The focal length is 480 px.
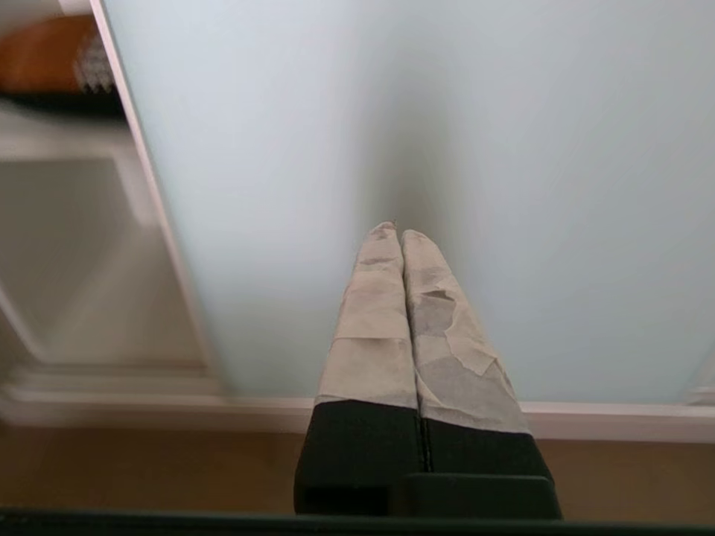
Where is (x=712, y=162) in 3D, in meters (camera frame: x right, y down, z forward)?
(0.395, -0.117, 0.535)

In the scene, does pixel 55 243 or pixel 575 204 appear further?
pixel 55 243

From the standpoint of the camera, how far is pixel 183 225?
64.3cm

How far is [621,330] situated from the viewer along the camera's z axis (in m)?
0.703

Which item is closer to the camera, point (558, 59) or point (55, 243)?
point (558, 59)

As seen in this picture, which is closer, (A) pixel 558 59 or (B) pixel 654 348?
(A) pixel 558 59

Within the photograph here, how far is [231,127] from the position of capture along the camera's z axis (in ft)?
1.812

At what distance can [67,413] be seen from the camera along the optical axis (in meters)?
0.909

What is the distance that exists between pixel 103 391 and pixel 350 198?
0.628m

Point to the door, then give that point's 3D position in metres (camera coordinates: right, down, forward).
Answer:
[544, 150], at (0.211, -0.133, 0.542)

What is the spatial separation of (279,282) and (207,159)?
20.1cm

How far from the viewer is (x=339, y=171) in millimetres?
578

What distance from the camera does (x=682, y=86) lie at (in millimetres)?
489

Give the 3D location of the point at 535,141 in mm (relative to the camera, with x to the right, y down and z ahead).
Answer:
(199, -140, 536)

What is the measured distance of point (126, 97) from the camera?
1.748 ft

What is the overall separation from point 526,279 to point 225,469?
60.3 cm

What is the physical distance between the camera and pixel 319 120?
540 mm

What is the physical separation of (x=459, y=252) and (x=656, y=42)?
305 millimetres
